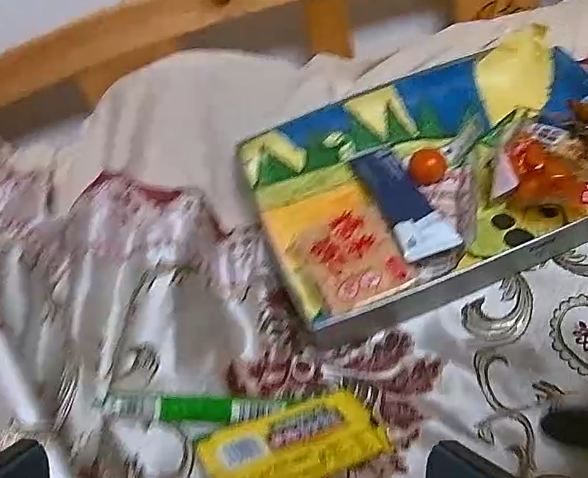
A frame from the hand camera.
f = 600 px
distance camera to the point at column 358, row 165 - 22.0 inches
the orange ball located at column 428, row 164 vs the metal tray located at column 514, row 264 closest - the metal tray
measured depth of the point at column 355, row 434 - 13.8 inches
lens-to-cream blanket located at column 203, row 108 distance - 23.5 inches
